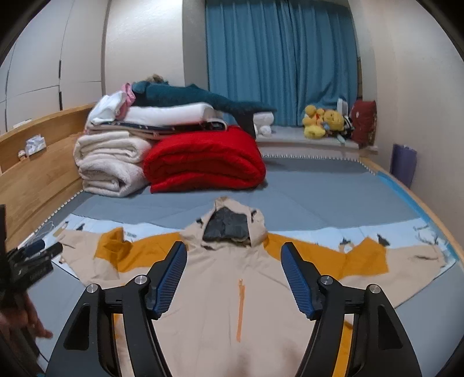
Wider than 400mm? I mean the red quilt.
no

